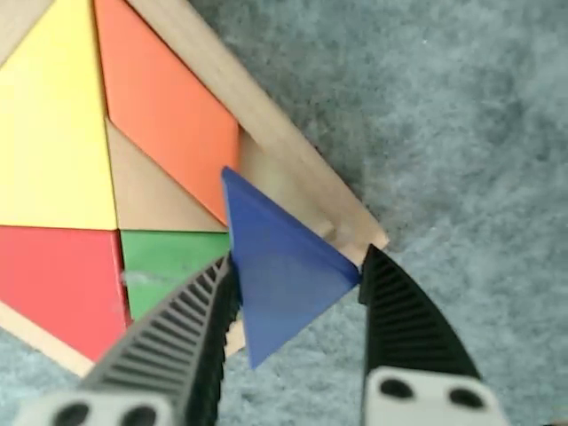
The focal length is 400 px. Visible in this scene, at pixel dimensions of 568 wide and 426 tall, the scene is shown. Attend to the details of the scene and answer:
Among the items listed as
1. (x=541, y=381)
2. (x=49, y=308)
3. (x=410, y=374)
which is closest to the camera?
(x=410, y=374)

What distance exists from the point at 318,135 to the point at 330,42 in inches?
0.87

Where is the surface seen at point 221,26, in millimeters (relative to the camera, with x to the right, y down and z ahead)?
(-13, -44, 97)

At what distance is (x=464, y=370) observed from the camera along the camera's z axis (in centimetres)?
7.9

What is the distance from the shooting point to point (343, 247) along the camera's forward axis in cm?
12.0

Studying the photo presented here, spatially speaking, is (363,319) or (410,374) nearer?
(410,374)

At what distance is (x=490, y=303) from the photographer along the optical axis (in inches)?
5.23

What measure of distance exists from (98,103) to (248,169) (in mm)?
40

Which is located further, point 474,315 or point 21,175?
point 474,315

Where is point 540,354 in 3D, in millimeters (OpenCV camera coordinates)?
(96, 53, 146)

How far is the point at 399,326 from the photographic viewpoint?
0.090 m

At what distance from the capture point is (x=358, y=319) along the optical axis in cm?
13.9

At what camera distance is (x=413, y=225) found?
11.7cm

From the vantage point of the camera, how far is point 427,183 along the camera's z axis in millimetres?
109

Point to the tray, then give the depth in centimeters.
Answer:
[284,151], 10.4 centimeters

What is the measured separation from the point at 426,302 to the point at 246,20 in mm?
79

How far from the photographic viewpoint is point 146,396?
0.238 feet

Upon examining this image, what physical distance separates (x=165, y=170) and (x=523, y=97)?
0.295 ft
